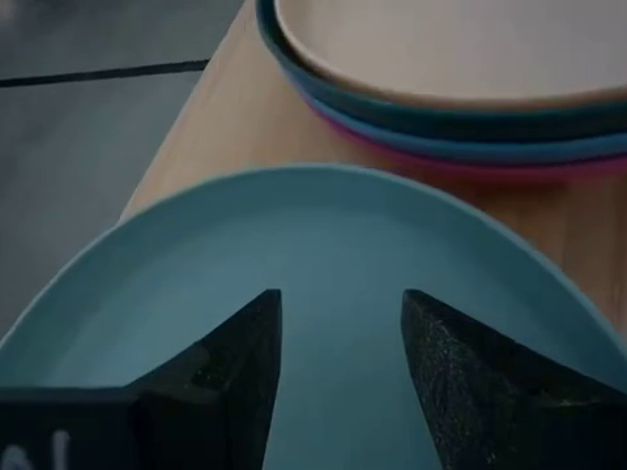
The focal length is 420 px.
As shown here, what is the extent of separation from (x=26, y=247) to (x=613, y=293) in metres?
1.984

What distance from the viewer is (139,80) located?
80.70 inches

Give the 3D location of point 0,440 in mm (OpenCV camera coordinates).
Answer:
(-26, 17, 34)

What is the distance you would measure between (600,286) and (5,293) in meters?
1.923

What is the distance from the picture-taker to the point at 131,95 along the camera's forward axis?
200.2cm

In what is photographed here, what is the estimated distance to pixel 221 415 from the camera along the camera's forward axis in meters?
0.056

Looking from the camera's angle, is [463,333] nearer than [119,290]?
Yes

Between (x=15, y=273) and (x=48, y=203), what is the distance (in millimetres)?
331

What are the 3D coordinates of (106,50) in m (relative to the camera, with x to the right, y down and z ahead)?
(-1.159, -1.034, 2.350)

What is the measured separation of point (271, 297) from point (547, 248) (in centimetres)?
12.7

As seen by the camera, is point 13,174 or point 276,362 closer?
point 276,362

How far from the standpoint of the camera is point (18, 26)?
3.017 meters

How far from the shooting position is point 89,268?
15.7 centimetres

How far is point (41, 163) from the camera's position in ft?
6.457

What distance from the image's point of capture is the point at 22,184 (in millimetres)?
1934

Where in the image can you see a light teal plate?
(335, 248)

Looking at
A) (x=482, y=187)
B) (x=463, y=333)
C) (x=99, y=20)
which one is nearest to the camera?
(x=463, y=333)

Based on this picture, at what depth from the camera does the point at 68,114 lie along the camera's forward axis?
2.121 metres
